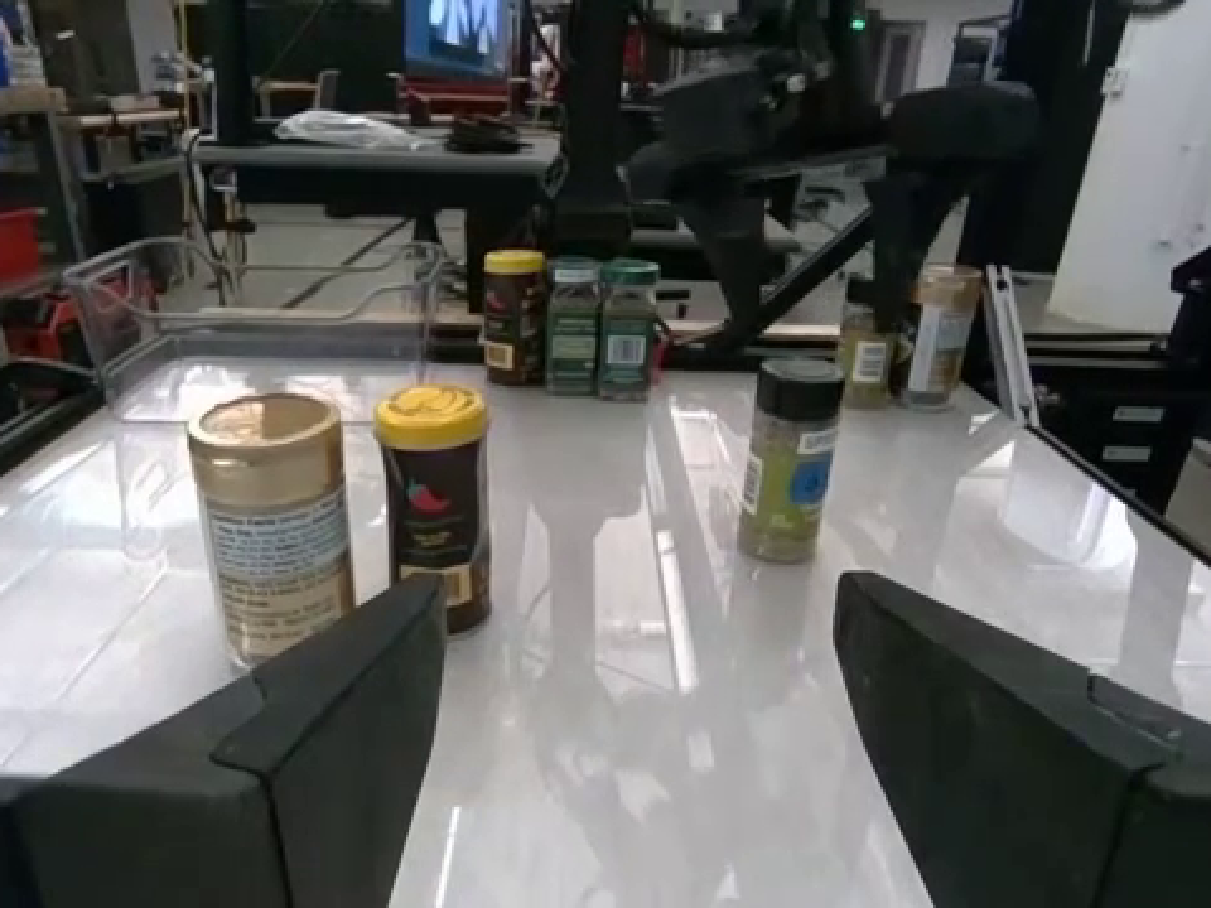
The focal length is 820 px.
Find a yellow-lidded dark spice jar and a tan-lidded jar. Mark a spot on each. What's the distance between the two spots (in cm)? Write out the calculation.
Yellow-lidded dark spice jar: pixel (437, 414), depth ≈ 34.2 cm
Tan-lidded jar: pixel (268, 440), depth ≈ 30.3 cm
Gap in the image plane ≈ 5.8 cm
Depth gap = 34.2 − 30.3 = 3.9 cm
Distance = √(gap in the image plane² + depth gap²) = √(5.8² + 3.9²) = 7.0 cm
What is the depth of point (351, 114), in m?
1.220
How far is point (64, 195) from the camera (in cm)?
311.6
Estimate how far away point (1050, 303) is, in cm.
358.7
